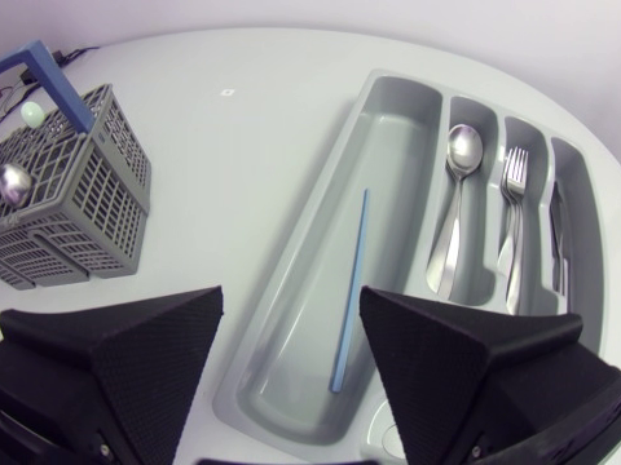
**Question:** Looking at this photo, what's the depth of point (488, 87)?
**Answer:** 0.376 meters

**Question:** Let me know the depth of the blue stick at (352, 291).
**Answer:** 0.224 meters

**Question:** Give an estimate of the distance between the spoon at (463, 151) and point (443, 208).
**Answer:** 0.073 meters

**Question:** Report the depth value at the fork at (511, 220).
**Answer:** 0.242 meters

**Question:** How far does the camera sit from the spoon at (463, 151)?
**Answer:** 0.271 meters

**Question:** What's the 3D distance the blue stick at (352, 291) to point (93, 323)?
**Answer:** 0.194 meters

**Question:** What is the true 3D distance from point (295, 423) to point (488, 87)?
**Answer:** 0.518 meters

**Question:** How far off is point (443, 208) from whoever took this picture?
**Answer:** 0.257 meters

